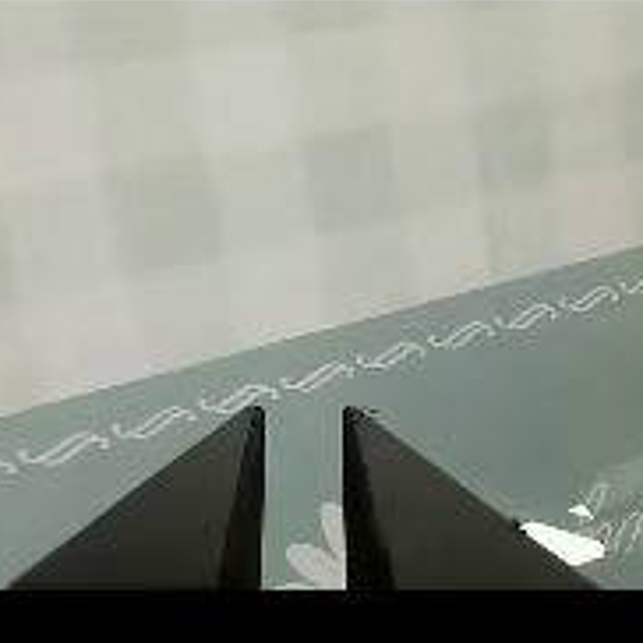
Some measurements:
Depth of the surface at (x=545, y=83) from the viewer? Tell me briefly.
=> Measured from the camera, the surface at (x=545, y=83) is 370 mm away.
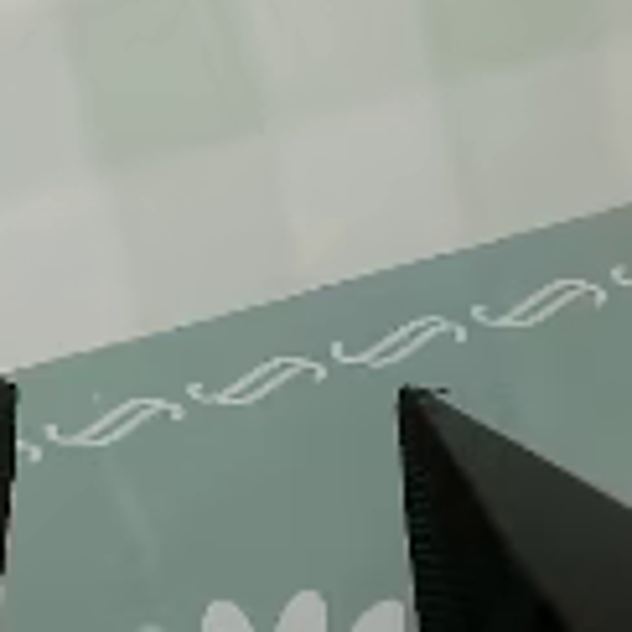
Depth of the surface at (x=266, y=209) from the viewer? Tell me briefly.
=> Measured from the camera, the surface at (x=266, y=209) is 281 mm away.
